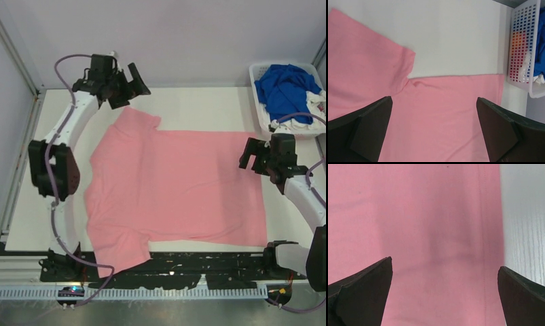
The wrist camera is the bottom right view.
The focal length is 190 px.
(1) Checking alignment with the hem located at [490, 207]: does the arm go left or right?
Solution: right
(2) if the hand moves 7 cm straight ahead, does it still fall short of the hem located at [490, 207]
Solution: yes
